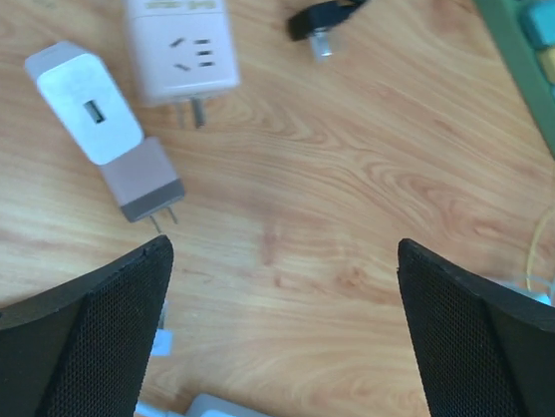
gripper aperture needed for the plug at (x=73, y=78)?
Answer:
About 32 mm.
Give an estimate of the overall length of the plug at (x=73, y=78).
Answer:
About 69 mm.
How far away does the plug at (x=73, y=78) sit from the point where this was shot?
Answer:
About 186 mm.
